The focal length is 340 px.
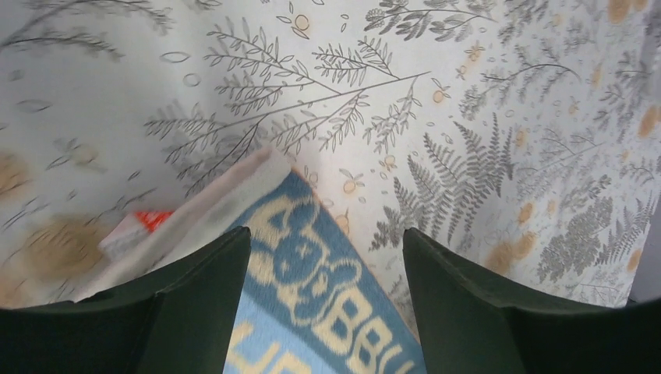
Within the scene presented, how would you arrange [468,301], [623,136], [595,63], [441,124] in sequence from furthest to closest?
[623,136], [595,63], [441,124], [468,301]

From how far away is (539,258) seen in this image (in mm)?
374

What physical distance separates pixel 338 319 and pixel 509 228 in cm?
20.5

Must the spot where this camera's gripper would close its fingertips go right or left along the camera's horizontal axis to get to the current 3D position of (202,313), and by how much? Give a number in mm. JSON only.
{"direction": "left", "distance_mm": 34}

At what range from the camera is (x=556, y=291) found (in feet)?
1.39

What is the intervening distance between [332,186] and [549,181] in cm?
25.8

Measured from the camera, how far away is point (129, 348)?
61 mm

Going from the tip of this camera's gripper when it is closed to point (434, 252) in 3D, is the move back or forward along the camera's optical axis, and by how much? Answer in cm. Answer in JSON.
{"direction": "back", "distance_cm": 4.0}

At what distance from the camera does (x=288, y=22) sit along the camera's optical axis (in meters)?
0.17

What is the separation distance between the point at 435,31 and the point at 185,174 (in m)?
0.18

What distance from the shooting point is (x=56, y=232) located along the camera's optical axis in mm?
144

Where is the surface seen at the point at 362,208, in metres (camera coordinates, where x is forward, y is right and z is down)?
(0.226, 0.020, 0.012)

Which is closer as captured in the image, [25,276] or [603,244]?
[25,276]

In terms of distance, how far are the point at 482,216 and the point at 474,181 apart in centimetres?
4.1

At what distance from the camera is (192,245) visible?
0.16 meters

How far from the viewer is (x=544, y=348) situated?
0.174ft

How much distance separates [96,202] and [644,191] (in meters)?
0.65

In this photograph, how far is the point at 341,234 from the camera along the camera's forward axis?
0.702ft

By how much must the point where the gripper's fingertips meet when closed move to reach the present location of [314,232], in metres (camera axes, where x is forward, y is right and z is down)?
(0.050, -0.008, 0.006)

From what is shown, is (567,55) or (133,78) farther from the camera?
(567,55)

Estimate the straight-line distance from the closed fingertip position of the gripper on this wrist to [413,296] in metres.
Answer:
0.04

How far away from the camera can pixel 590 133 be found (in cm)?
35.4

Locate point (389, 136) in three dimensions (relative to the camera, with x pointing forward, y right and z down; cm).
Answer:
(22.0, 3.8, -3.5)

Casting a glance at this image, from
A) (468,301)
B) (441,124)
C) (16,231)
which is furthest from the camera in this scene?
(441,124)

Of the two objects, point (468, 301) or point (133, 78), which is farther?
point (133, 78)

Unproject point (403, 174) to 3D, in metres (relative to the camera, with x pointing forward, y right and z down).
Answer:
(0.236, 0.050, -0.010)

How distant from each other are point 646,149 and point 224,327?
0.57 meters
